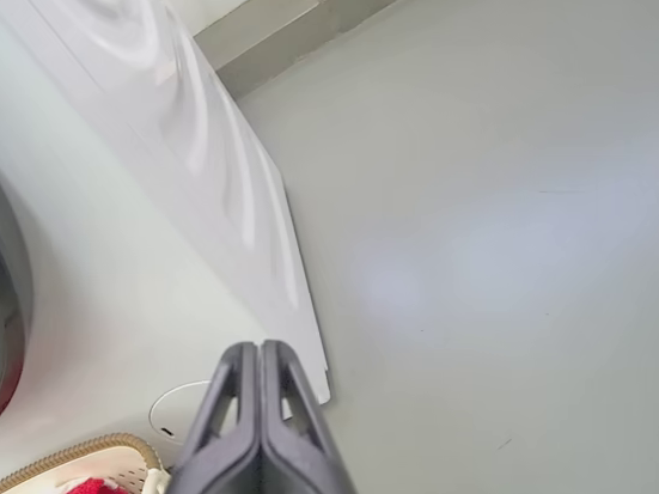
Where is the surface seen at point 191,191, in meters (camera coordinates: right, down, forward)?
(-0.117, -0.046, 0.488)

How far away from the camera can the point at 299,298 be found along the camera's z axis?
0.67 m

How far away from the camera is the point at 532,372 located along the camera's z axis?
21.89 inches

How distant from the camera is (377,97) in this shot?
1.00 meters

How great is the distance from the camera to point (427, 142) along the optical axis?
864 mm

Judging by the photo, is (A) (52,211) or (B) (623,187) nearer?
(A) (52,211)

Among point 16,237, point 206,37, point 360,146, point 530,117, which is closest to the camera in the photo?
point 16,237

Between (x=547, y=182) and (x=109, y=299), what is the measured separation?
1.659 feet

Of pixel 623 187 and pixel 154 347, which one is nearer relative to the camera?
pixel 154 347

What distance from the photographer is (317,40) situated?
1213 millimetres

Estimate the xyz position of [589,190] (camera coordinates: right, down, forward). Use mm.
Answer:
(271, -57, 679)

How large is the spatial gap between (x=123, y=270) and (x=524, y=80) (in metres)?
0.64

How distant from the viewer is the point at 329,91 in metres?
1.09

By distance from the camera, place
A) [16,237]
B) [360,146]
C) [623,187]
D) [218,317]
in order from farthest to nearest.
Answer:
[360,146] > [623,187] > [218,317] > [16,237]

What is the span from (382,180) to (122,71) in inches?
17.96

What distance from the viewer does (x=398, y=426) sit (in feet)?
1.88

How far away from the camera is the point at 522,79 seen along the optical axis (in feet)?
2.83

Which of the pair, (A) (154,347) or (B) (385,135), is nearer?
(A) (154,347)

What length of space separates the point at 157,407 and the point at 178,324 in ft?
0.38

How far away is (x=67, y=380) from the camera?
0.49m

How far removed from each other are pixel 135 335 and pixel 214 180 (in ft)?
0.57

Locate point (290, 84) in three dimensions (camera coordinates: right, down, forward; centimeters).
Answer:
(-8.3, -31.4, 117.7)

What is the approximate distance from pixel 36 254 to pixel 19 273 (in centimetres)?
3.2
